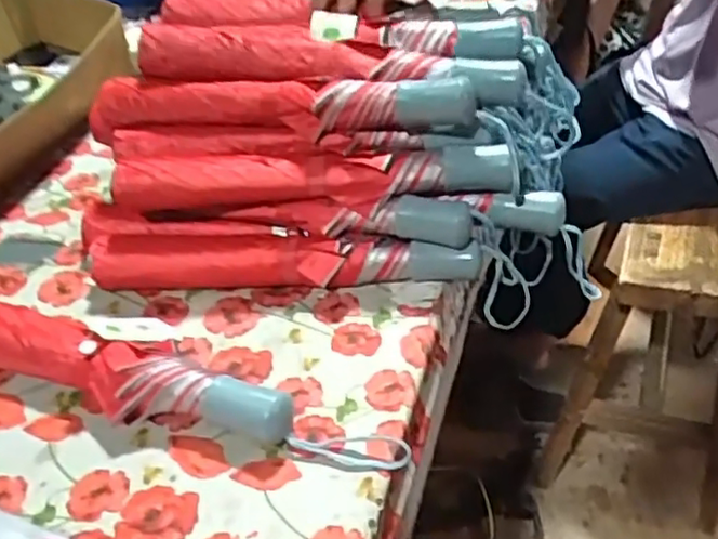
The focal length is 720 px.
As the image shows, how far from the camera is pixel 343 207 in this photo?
598 mm

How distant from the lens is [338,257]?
0.595 meters

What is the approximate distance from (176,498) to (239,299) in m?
0.193

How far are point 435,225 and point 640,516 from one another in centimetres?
86.4

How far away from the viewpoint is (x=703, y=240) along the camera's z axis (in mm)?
956

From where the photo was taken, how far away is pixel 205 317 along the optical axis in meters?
0.611

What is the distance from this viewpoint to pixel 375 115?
0.586m

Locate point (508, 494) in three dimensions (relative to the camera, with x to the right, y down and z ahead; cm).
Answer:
(27.1, 40.6, 130.3)

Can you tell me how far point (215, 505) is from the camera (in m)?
0.475

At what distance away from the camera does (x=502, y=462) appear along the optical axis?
52.84 inches

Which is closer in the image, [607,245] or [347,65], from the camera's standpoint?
[347,65]

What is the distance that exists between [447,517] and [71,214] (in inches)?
32.50

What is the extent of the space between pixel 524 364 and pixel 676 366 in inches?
12.30

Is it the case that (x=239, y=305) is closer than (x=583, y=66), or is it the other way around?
(x=239, y=305)

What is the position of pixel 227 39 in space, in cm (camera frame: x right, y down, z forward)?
(-11.5, -20.1, 63.2)

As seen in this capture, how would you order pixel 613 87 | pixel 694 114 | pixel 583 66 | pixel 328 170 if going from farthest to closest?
pixel 583 66, pixel 613 87, pixel 694 114, pixel 328 170

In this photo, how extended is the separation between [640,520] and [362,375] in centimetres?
86.9

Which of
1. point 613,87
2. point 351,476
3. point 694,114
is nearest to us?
point 351,476

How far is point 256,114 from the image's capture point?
62.4 centimetres

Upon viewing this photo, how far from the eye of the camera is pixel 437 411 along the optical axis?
56.6 centimetres

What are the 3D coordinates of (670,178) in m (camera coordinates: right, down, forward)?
(0.447, -0.131, 1.034)

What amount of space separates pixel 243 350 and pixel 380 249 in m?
0.140

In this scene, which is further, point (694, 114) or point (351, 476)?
point (694, 114)
